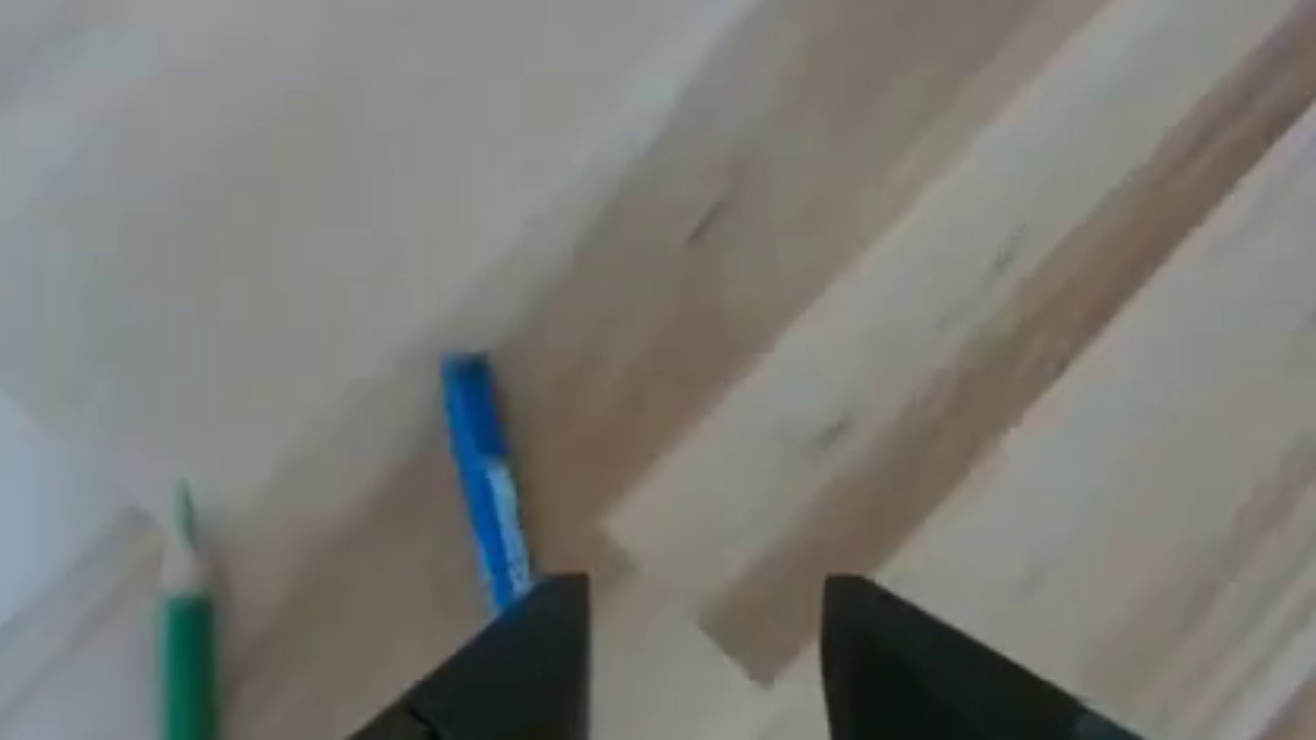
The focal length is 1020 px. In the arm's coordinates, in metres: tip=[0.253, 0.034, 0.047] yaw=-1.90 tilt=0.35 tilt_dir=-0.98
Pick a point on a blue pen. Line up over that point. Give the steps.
Blue pen: at (483, 473)
Spot straight below the gripper: (610, 539)
Offset right in the picture ≈ -0.021 m
Offset up in the picture ≈ 0.012 m
Picture right, in the arm's axes = (cos(yaw), sin(yaw)) = (cos(-1.90), sin(-1.90)) = (-0.323, -0.946)
Picture up, in the arm's axes = (-sin(yaw), cos(yaw)) = (0.946, -0.323)
Move = offset right · picture right + offset up · picture up = -0.021 · (-0.323, -0.946) + 0.012 · (0.946, -0.323) = (0.018, 0.016) m
Target = tip + move = (0.253, 0.034) + (0.018, 0.016) = (0.271, 0.050) m
Length of the move = √(0.018² + 0.016²) = 0.024 m
Lined up before moving (within 0.02 m)? 0.024 ≥ 0.02, so no
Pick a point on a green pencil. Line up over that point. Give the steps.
Green pencil: at (184, 675)
Spot straight below the gripper: (610, 539)
Offset right in the picture ≈ -0.067 m
Offset up in the picture ≈ -0.018 m
Picture right, in the arm's axes = (cos(yaw), sin(yaw)) = (cos(-1.90), sin(-1.90)) = (-0.323, -0.946)
Picture up, in the arm's axes = (-sin(yaw), cos(yaw)) = (0.946, -0.323)
Move = offset right · picture right + offset up · picture up = -0.067 · (-0.323, -0.946) + (-0.018) · (0.946, -0.323) = (0.005, 0.069) m
Target = tip + move = (0.253, 0.034) + (0.005, 0.069) = (0.258, 0.103) m
Length of the move = √(0.005² + 0.069²) = 0.069 m
Lined up before moving (within 0.02 m)? 0.069 ≥ 0.02, so no
